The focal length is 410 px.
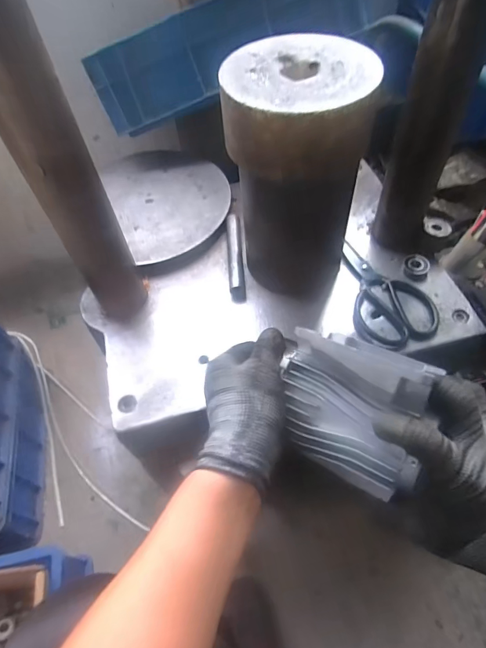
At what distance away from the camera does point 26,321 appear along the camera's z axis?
110.1 cm

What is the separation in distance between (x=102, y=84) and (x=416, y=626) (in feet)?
3.202

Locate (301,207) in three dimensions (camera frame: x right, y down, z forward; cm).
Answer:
(6.4, -12.8, 44.8)

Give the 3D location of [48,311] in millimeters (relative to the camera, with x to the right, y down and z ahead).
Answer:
(-509, -33, 1073)

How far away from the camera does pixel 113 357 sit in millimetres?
503

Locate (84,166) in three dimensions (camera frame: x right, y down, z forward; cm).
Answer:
(-15.1, -15.1, 39.1)

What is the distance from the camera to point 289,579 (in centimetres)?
70.9

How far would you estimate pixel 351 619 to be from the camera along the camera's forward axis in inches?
26.82

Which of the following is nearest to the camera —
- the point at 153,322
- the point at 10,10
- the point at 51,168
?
the point at 10,10

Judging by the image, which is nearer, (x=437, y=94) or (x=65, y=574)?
(x=437, y=94)

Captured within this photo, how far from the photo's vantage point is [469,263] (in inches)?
22.74

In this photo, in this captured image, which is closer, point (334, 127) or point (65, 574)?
point (334, 127)

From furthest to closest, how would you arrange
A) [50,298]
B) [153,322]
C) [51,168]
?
1. [50,298]
2. [153,322]
3. [51,168]

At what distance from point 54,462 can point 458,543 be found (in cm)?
78.0

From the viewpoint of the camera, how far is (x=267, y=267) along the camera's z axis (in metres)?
0.526

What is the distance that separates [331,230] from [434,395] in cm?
25.1

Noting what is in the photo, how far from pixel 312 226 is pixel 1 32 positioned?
32.9cm

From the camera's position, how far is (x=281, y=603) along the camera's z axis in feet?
2.261

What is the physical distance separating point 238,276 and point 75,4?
1.981 ft

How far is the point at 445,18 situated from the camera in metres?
0.359

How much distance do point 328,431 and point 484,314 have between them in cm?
38.4

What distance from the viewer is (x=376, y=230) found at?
57.4cm

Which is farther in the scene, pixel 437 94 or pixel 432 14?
pixel 437 94
